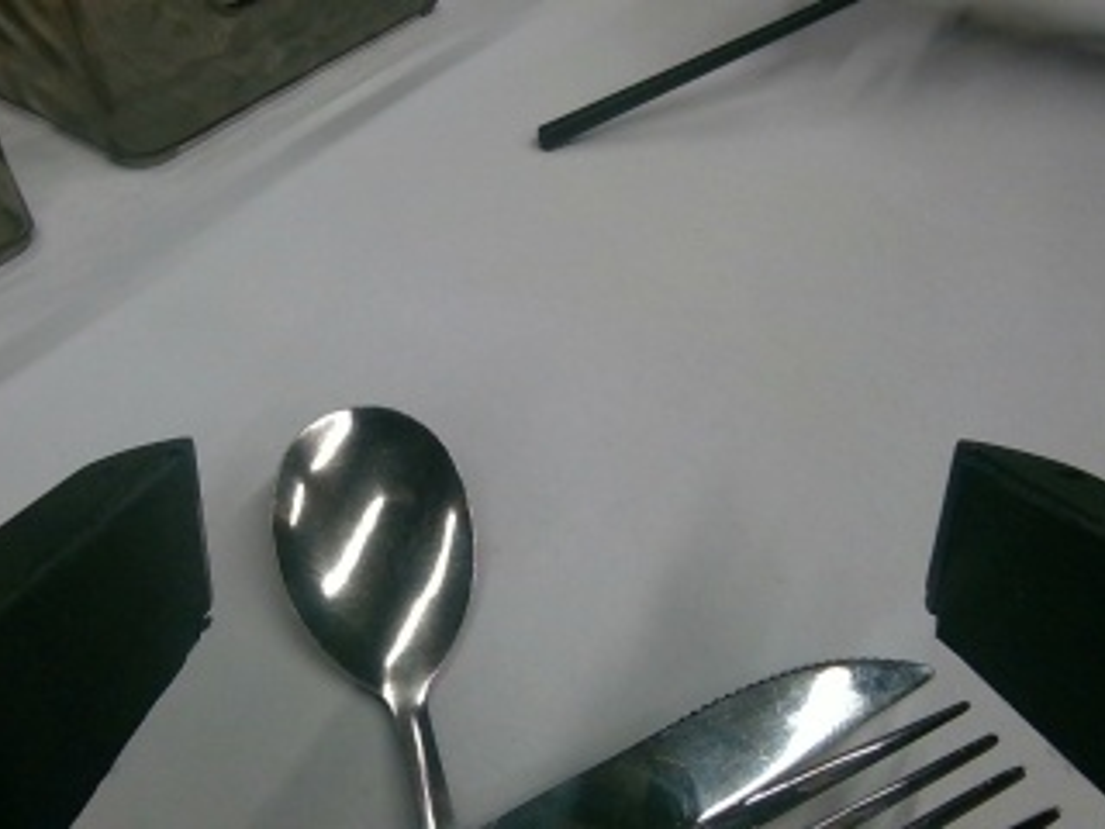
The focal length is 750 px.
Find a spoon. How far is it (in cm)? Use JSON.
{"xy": [371, 523], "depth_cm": 13.4}
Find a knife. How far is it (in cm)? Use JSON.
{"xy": [726, 751], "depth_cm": 12.2}
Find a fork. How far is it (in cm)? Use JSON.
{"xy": [789, 792], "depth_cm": 11.9}
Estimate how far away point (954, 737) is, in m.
0.131
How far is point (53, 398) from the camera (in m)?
0.155
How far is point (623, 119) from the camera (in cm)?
25.3
